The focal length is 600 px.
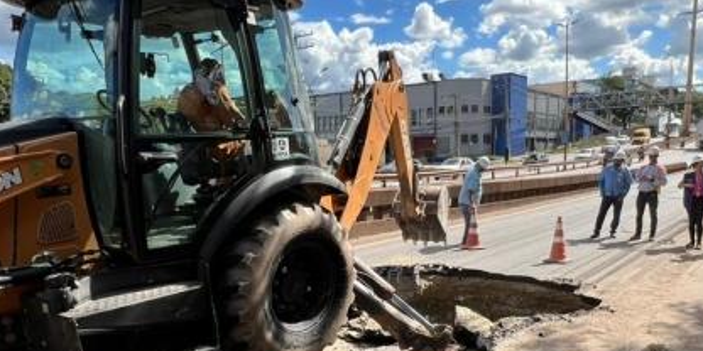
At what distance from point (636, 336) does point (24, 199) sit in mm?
4772

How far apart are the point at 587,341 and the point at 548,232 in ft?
25.8

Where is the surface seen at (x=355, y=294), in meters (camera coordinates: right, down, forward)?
(0.04, 0.88, 4.48)

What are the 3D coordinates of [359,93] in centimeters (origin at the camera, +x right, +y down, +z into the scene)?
(8, -72, 533)

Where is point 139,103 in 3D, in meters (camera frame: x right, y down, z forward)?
(-1.16, -0.40, 3.37)

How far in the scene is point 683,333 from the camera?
17.1 feet

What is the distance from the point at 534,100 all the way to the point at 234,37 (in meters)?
69.9

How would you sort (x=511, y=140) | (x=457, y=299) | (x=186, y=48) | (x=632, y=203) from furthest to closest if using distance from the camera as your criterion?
(x=511, y=140) > (x=632, y=203) > (x=457, y=299) > (x=186, y=48)

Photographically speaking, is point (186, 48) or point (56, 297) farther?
point (186, 48)

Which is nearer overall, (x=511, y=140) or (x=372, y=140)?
(x=372, y=140)

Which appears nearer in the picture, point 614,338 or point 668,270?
point 614,338

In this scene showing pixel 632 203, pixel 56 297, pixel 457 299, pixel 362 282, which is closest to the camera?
pixel 56 297

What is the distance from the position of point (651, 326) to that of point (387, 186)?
934cm

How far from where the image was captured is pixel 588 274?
26.2ft

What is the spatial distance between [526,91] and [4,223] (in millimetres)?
64206

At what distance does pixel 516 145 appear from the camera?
203ft

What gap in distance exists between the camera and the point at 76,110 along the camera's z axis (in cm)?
353

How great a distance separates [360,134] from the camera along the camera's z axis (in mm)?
5175

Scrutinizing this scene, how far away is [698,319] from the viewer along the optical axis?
18.3ft

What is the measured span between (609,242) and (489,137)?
51227 millimetres

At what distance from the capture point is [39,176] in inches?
123

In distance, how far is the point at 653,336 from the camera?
5.14 m

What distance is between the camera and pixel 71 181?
3.27m
